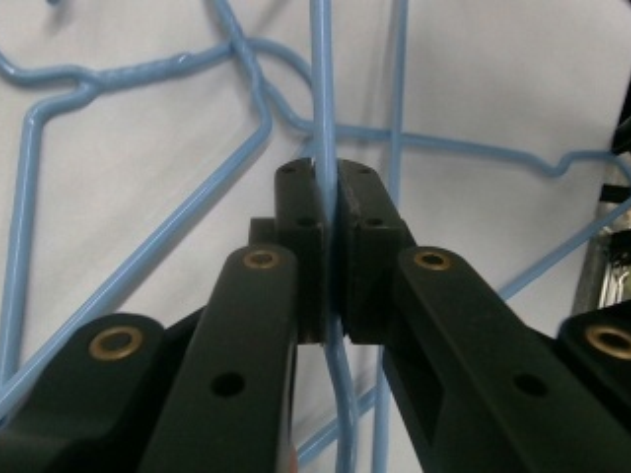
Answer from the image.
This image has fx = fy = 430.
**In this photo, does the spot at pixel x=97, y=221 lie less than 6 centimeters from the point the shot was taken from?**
no

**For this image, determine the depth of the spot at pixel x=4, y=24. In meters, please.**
0.125

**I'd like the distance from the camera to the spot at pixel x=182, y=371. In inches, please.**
2.2

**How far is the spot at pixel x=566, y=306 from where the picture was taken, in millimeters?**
202

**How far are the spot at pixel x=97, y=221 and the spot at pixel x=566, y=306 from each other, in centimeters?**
20.0

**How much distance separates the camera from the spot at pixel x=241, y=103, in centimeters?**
15.5

